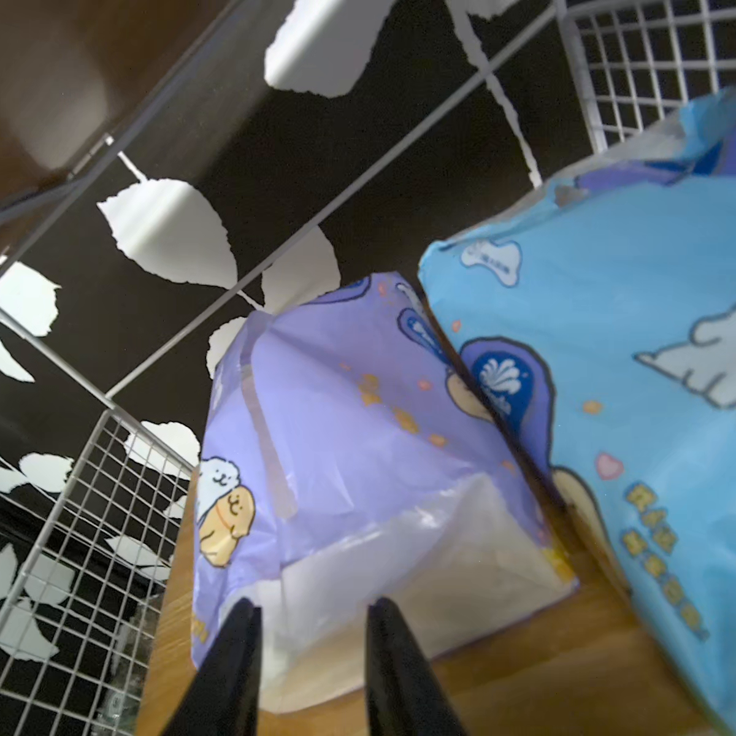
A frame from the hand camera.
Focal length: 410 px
Required end-effector translation to the lilac pack at (365,494)? No need to be exact.
Right 1 centimetre, then up 2 centimetres, then forward 2 centimetres.

whats the distance to the light blue pack at (671,313) from the gripper fingers
No need to be exact.
Approx. 10 centimetres.

